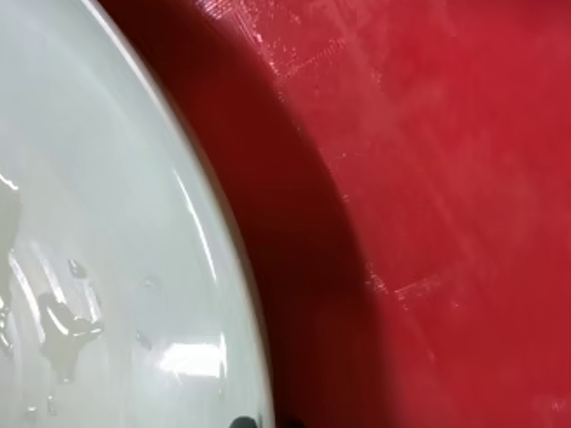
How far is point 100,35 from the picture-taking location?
93 mm

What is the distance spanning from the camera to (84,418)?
109 millimetres

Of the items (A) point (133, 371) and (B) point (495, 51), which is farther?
(A) point (133, 371)

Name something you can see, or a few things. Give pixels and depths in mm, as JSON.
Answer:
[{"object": "wet tray floor", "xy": [552, 239], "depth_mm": 82}]

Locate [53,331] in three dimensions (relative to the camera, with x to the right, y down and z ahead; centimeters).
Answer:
(-4.5, 2.3, 10.7)

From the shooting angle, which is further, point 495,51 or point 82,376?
point 82,376

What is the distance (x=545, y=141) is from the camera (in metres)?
0.080

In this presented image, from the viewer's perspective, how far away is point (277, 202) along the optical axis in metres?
0.093

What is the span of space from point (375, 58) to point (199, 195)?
3.5 cm

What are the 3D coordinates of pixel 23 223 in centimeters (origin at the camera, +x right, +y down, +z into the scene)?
(-5.0, 0.2, 10.5)

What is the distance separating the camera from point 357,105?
87mm

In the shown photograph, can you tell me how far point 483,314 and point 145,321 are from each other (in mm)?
57

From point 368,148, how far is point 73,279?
0.059 metres

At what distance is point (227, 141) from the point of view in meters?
0.094

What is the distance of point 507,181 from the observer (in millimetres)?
82

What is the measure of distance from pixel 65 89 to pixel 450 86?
63 mm

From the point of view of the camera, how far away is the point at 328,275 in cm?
9.3
